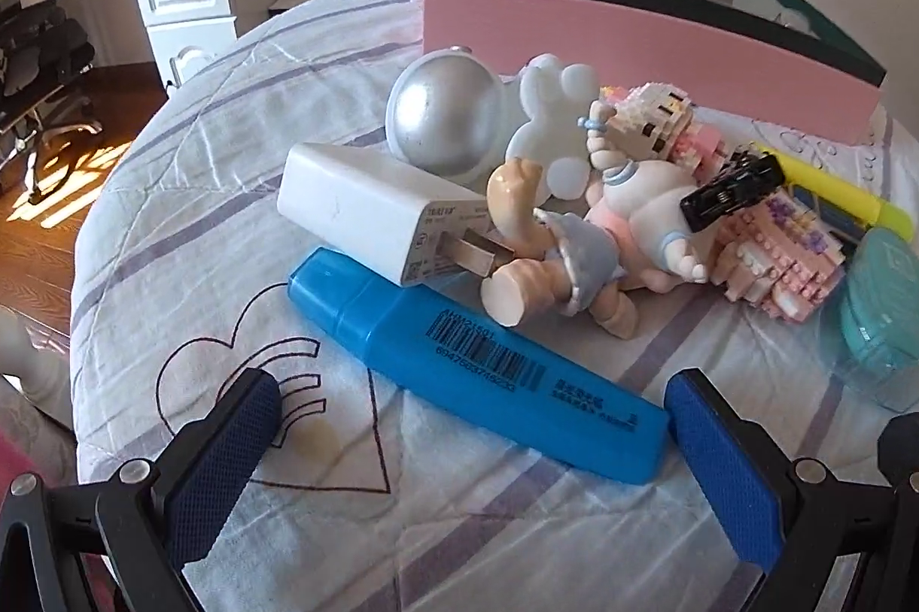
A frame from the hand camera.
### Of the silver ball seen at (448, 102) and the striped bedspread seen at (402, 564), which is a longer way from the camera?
the silver ball

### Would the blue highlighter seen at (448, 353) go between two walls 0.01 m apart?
nope

